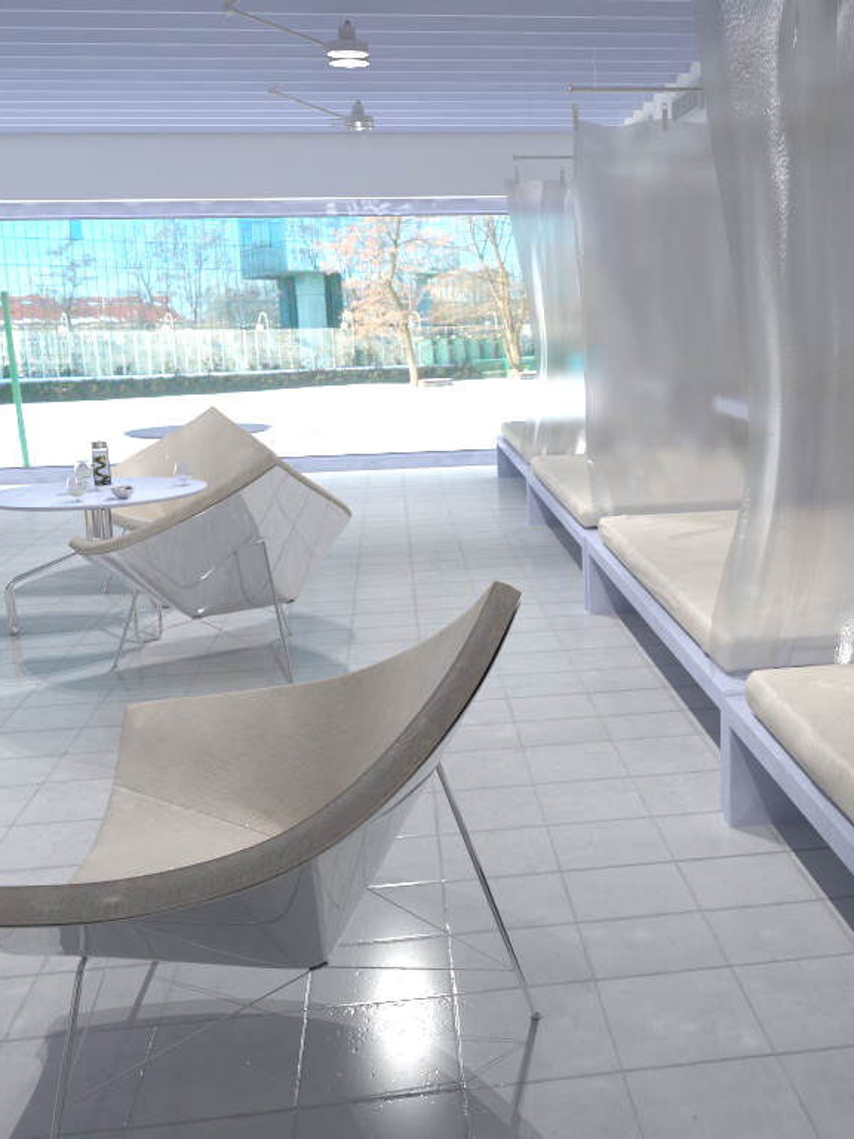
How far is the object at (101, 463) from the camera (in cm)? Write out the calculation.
Edges: (98, 440), (103, 486)
True span ≈ 17.6 cm
Span in the image = √((103 - 98)² + (486 - 440)²) = 46 px
Focal length ≈ 1310 px
Distance from the camera = focal length × true span / span in the image = 1310 × 17.6 / 46 = 501.2 cm
